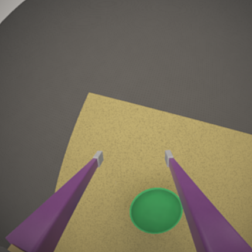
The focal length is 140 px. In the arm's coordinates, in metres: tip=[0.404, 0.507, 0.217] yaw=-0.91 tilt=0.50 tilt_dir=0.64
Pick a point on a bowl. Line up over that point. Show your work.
Bowl: pixel (156, 210)
Where the gripper would land: (137, 158)
Error right in the image: about 0.031 m
Error up in the image: about -0.100 m
Image right, in the arm's axes = (cos(yaw), sin(yaw)) = (cos(-0.91), sin(-0.91)) = (0.614, -0.790)
Image up, in the arm's axes = (-sin(yaw), cos(yaw)) = (0.790, 0.614)
Move = error right * image right + error up * image up = 0.031 * (0.614, -0.790) + (-0.100) * (0.790, 0.614) = (-0.060, -0.086) m
New position = tip + move = (0.404, 0.507) + (-0.060, -0.086) = (0.344, 0.421) m
Distance to move = sqrt((-0.060)^2 + (-0.086)^2) = 0.105 m
Already lined up (within 0.02 m)? 0.105 >= 0.02, so no
